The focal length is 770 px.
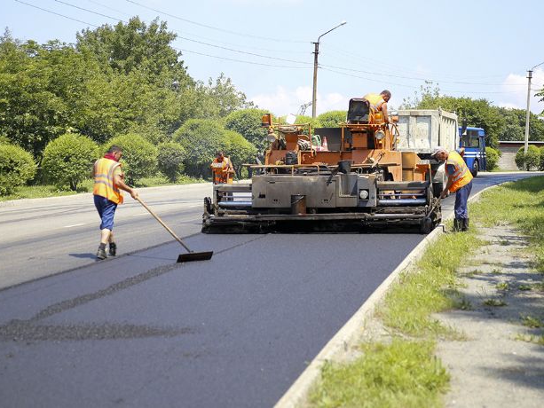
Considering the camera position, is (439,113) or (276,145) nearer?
(276,145)

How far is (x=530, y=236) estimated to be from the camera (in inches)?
481

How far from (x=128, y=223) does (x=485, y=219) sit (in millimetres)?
7299

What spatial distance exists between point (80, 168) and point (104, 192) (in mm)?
18046

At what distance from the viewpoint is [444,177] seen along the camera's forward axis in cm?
1914

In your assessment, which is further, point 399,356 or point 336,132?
point 336,132

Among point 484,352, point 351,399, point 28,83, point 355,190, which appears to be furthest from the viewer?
point 28,83

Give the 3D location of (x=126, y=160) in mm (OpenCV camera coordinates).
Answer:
(-6354, -1879, 33381)

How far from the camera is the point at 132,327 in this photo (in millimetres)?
6413

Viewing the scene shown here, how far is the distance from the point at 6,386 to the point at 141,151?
1142 inches

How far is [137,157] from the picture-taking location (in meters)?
33.4

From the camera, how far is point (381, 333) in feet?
19.0

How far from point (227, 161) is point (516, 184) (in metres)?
13.4

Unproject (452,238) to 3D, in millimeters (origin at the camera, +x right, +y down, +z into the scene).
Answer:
(2772, 526, 11785)

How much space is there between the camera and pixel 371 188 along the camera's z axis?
1294 centimetres

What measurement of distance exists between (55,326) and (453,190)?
8445 millimetres

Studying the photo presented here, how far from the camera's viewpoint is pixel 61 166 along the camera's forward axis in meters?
27.4

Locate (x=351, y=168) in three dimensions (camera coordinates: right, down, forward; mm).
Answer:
(1421, -639, 13615)

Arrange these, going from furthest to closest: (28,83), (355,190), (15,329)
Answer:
(28,83), (355,190), (15,329)

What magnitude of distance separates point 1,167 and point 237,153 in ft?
60.2

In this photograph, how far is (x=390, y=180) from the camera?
14.5 meters

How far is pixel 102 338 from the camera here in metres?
6.06

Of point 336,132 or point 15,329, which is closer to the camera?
point 15,329
